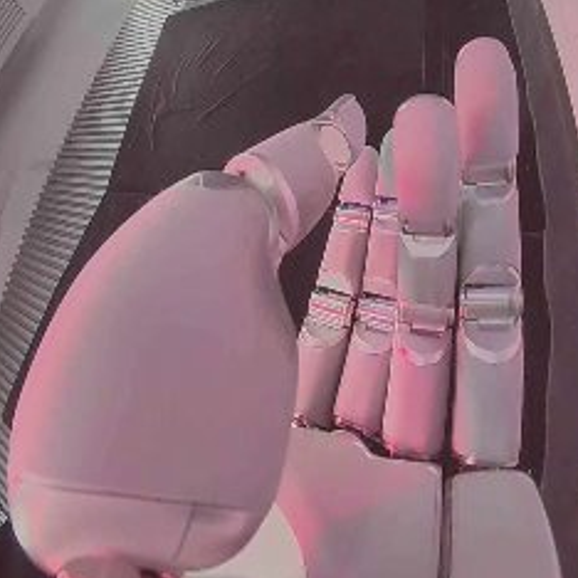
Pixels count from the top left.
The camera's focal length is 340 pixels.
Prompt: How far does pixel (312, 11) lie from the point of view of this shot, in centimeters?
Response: 98.4 cm

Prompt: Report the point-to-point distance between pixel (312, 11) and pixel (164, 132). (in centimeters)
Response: 62.0 cm

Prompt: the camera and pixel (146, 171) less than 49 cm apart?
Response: nope

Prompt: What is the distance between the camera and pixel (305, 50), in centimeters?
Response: 95.3 cm

